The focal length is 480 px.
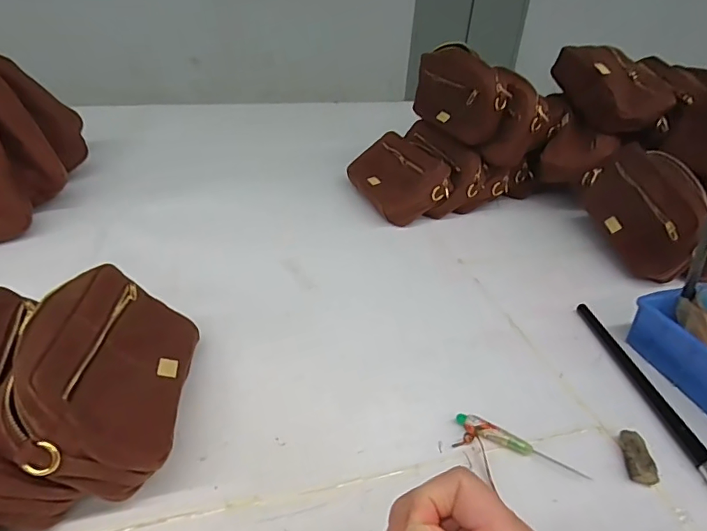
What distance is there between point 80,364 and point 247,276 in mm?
325

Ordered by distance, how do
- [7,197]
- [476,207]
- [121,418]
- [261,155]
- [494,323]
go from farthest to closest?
[261,155], [476,207], [7,197], [494,323], [121,418]

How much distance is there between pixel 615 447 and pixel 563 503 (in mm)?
88

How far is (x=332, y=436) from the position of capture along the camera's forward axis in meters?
0.441

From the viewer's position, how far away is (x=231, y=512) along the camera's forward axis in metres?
0.374

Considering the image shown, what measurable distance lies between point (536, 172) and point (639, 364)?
0.424 metres

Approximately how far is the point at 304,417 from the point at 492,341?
0.248 meters

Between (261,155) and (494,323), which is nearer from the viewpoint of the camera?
(494,323)

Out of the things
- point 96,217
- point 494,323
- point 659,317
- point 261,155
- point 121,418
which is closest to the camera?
point 121,418

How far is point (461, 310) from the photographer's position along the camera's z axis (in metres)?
0.622

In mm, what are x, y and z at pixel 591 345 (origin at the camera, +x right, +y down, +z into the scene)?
(278, 93, 562)

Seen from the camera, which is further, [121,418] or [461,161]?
[461,161]

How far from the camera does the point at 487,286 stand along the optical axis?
26.41 inches

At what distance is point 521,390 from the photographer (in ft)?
1.664

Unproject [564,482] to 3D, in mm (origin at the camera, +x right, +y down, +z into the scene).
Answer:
(178, 184, 408)

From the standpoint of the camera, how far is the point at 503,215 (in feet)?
2.715

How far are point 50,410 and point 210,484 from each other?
0.463ft

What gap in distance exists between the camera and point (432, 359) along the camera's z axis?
53.7 centimetres

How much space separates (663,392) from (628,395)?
57 mm

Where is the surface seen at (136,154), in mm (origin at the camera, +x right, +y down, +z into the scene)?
(-406, -208, 905)

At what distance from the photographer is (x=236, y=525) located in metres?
0.366

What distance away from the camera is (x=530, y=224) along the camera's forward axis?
0.804m

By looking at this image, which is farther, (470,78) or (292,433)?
(470,78)
